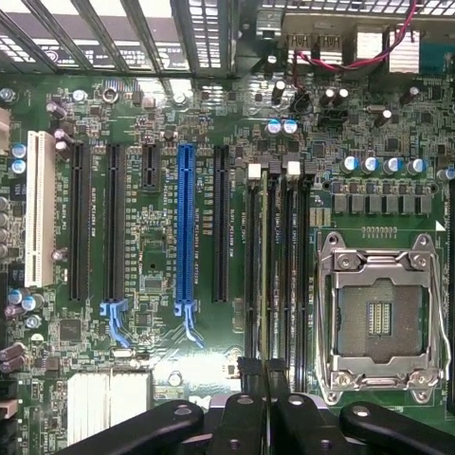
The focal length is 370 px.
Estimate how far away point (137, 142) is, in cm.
21.9
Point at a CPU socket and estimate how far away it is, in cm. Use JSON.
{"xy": [379, 315], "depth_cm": 22.1}
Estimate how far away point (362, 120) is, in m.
0.225
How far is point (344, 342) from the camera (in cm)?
22.0
